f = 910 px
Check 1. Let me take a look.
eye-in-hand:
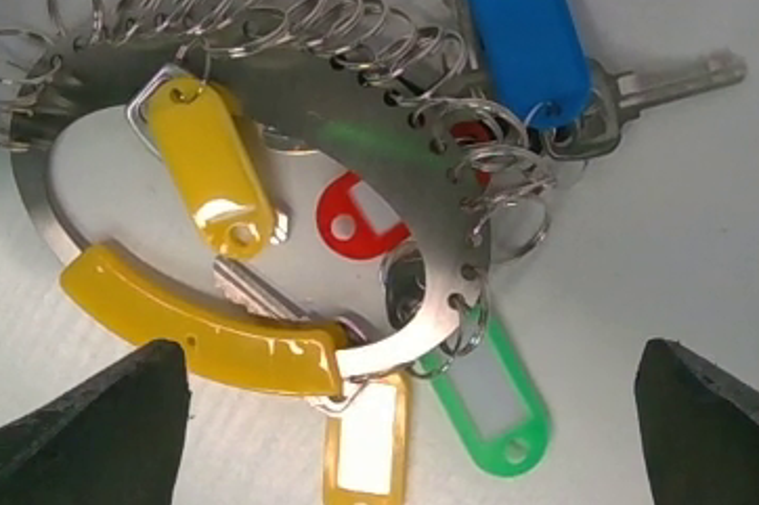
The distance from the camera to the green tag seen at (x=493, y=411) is 23.3 cm.
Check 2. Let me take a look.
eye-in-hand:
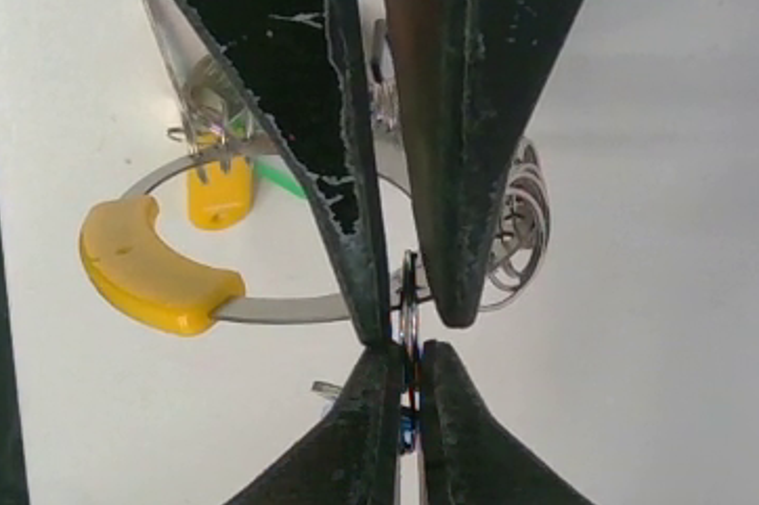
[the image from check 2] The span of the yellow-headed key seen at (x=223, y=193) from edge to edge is 2.3 cm.
